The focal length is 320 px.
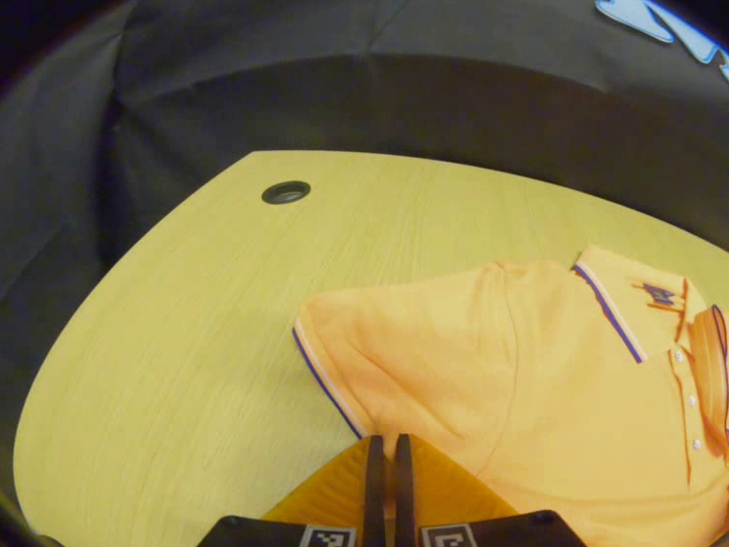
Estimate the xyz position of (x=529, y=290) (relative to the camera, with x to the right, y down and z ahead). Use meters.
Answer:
(0.123, 0.012, 0.209)

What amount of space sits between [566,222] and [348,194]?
25.4cm

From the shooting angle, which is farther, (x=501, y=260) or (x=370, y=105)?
(x=370, y=105)

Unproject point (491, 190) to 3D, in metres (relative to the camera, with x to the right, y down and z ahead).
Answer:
(0.153, -0.119, 0.349)

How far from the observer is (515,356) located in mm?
169

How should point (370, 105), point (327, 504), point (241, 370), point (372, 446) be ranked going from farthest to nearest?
point (370, 105)
point (241, 370)
point (372, 446)
point (327, 504)

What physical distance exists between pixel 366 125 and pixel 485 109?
17.6cm

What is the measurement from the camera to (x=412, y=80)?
0.354 metres

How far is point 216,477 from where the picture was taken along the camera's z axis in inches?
4.89

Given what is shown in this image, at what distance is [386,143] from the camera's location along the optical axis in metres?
0.440

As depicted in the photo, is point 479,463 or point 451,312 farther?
point 451,312

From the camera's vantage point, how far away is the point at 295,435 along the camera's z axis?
5.80 inches

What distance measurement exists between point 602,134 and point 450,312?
0.396 meters

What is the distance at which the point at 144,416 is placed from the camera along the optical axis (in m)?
0.148

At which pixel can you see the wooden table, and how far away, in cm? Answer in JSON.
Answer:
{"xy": [183, 338], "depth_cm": 19.7}

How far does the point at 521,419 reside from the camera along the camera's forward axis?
141 mm

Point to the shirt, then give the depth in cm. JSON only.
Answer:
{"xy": [593, 407], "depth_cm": 14.2}

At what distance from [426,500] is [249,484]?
107mm

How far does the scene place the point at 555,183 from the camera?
0.388m
